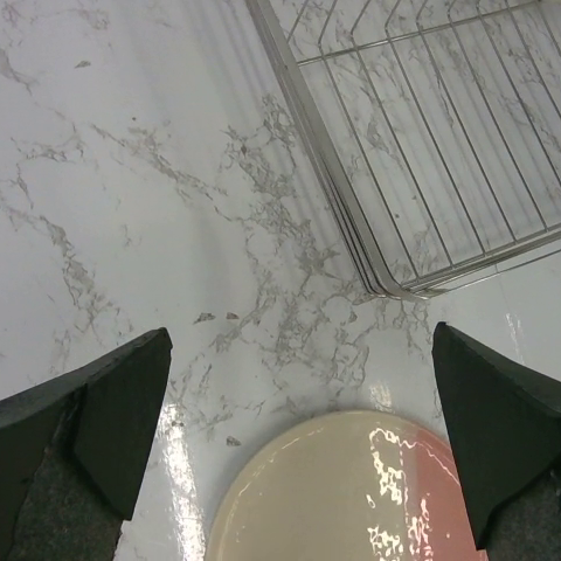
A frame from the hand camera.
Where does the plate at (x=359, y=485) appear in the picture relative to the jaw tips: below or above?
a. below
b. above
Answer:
a. below
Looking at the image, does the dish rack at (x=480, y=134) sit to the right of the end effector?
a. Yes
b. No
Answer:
a. Yes
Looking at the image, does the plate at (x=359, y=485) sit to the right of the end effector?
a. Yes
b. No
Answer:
a. Yes
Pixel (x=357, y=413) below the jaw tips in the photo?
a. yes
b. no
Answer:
a. yes
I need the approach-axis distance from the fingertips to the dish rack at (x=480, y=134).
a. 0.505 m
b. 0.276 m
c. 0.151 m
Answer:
b. 0.276 m
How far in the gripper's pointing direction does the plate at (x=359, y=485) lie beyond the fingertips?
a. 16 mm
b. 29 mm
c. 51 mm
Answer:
a. 16 mm
